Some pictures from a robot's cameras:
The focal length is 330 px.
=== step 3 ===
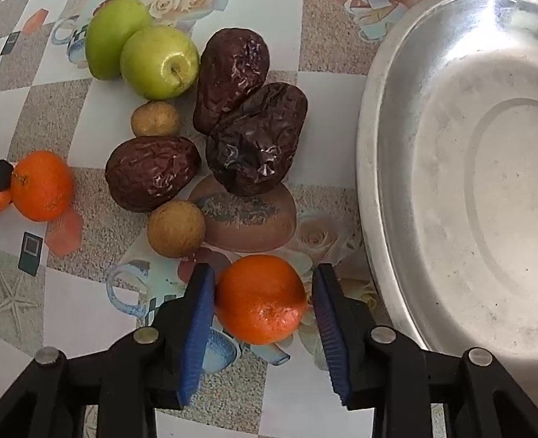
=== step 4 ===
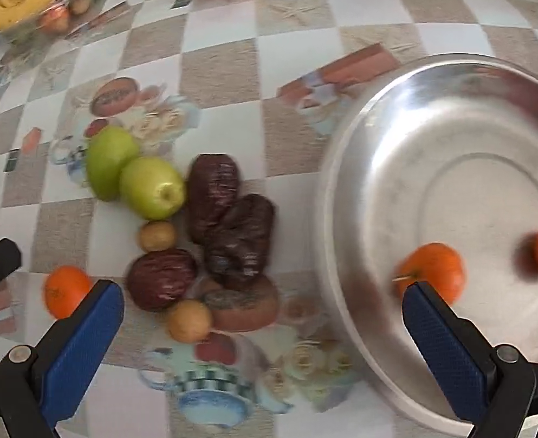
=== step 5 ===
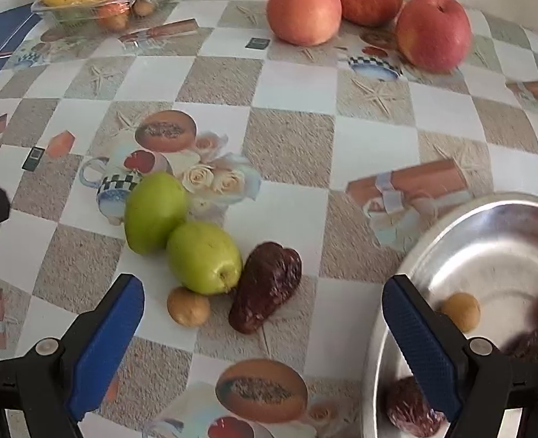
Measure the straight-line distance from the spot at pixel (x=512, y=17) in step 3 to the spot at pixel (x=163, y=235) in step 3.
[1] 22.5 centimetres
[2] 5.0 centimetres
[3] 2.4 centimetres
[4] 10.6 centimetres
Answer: 1
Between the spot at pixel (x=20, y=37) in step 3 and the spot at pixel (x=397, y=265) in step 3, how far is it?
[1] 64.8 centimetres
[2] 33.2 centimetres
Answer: 2
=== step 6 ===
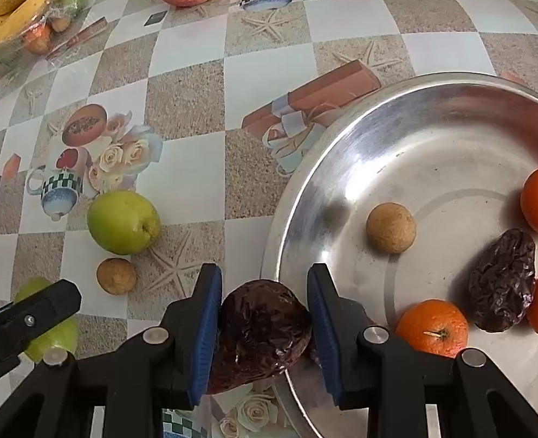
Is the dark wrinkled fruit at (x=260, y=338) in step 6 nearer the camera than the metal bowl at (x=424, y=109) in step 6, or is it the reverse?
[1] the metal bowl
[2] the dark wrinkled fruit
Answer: 2
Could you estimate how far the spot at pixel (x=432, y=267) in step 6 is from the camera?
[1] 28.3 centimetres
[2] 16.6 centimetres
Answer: 2
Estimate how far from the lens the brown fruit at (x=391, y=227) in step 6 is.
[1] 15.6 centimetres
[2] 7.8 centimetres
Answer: 1
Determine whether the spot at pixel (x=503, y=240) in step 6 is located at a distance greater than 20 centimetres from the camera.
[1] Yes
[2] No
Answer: 2
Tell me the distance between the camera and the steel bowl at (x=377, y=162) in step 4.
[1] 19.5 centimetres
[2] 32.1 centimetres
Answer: 1
